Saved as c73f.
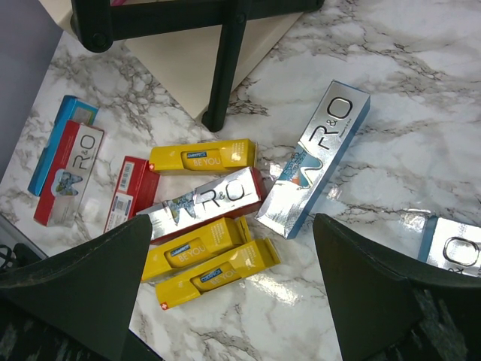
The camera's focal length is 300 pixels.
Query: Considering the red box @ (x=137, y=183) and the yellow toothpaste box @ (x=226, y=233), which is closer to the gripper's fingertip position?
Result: yellow toothpaste box
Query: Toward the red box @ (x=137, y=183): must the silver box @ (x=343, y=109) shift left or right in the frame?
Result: left
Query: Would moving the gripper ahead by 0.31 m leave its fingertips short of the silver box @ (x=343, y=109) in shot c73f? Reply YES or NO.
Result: NO
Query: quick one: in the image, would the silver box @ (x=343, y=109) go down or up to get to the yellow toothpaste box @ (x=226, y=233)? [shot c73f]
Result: down
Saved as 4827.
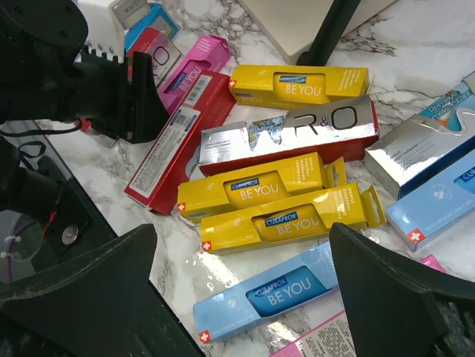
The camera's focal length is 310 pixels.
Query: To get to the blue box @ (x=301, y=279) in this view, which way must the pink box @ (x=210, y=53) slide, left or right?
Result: right
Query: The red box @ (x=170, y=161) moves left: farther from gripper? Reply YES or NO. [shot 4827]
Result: YES
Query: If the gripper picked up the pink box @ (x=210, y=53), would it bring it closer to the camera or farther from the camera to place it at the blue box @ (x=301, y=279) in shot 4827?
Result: closer
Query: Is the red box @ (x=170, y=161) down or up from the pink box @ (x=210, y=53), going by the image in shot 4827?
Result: down
